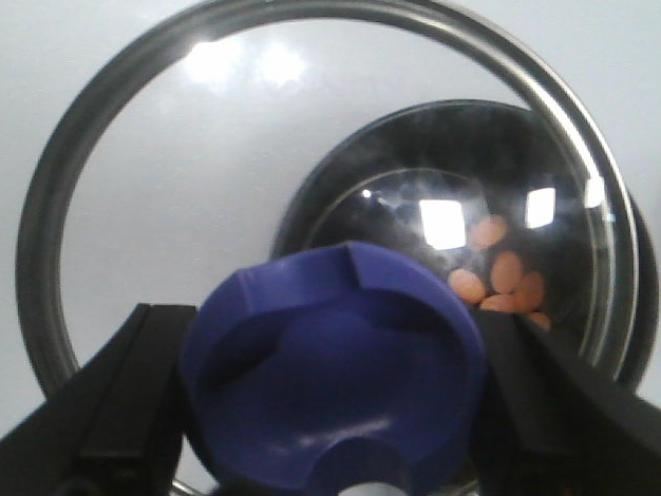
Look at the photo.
Along the viewing direction, how far away is the point at (x=233, y=149)? In centimeters, please. Reply in plain English.
The z-distance from the camera to the point at (x=233, y=149) is 31.5 centimeters.
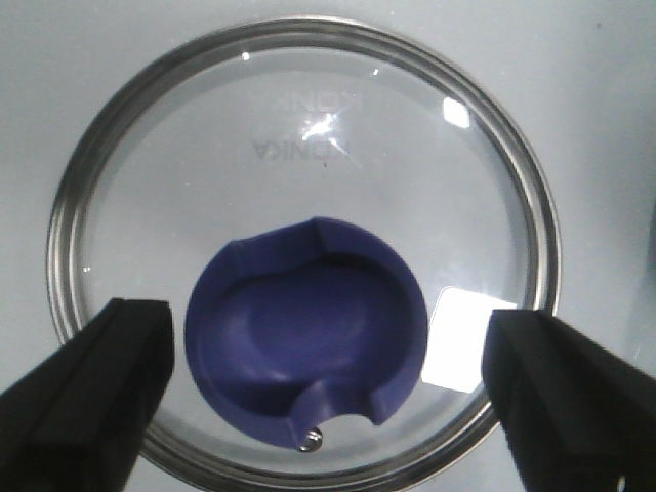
Along the viewing direction, how far away is the point at (x=255, y=28)? In centimeters, please. Reply in plain English.
The z-distance from the camera to the point at (x=255, y=28) is 16.5 centimeters.
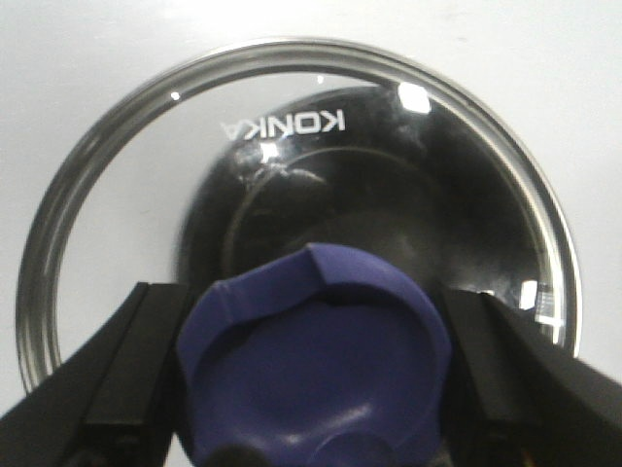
Along the viewing direction, how far away is the point at (x=458, y=156)? In centimeters, please. Reply in plain English.
The z-distance from the camera to the point at (x=458, y=156) is 26.7 centimeters.
